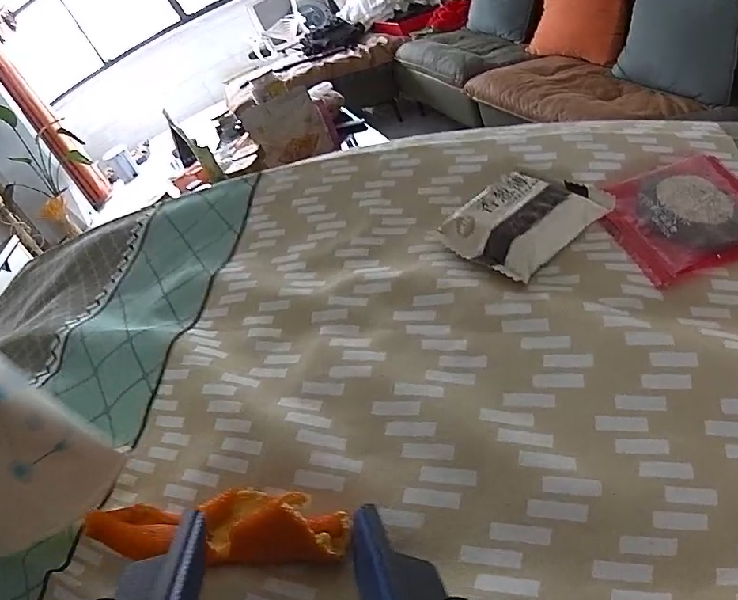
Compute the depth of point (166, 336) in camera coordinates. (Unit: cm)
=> I'd estimate 20.3cm.
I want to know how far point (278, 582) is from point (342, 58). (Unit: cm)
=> My estimate is 229.7cm.
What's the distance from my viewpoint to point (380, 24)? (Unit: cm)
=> It's about 232.1cm away.
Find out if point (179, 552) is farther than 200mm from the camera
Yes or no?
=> no
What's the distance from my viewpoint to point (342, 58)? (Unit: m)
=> Looks like 2.067m.
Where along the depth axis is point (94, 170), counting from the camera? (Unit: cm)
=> Roughly 322.2cm from the viewpoint.
